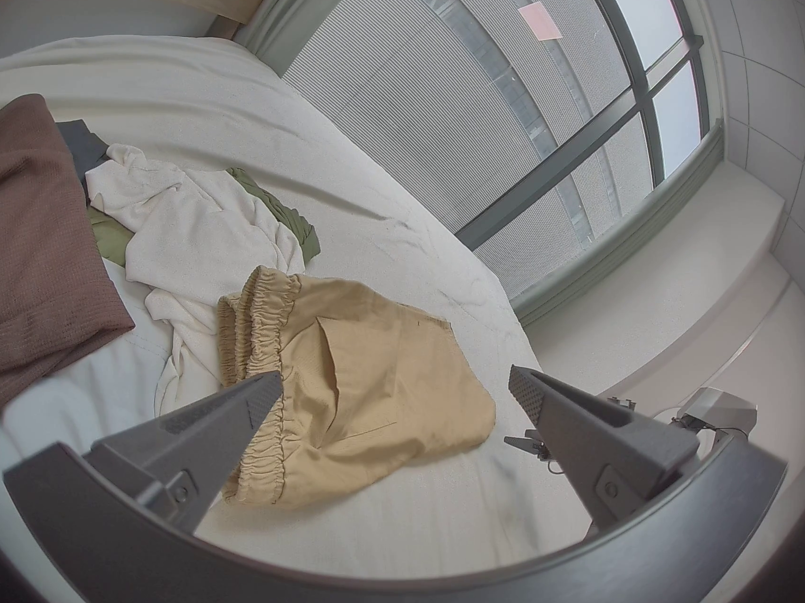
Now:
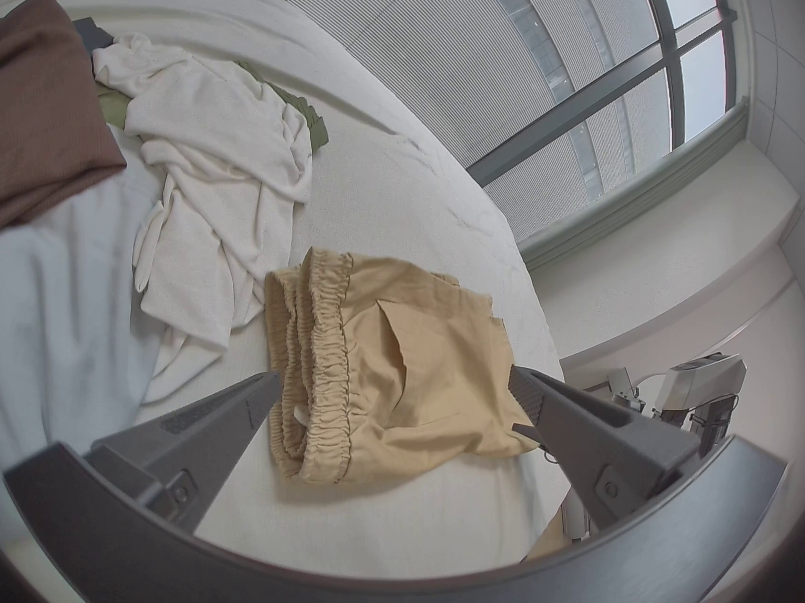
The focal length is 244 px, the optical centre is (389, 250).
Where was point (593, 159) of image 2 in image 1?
[579, 209]
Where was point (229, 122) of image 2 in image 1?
[225, 266]
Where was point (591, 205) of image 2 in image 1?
[581, 254]
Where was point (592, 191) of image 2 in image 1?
[581, 235]
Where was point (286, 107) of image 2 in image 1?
[278, 228]
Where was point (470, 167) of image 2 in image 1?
[459, 231]
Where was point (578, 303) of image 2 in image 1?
[579, 351]
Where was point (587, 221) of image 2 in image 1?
[580, 270]
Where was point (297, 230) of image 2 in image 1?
hidden
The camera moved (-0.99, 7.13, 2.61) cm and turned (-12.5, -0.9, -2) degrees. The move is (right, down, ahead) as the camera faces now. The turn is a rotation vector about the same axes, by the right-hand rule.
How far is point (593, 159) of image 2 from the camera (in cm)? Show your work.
In image 1: (579, 209)
Lens distortion: too large to triangulate
Estimated depth ≈ 123.8 cm
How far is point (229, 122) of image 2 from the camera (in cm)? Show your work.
In image 1: (225, 266)
Lens distortion: too large to triangulate
Estimated depth ≈ 16.1 cm
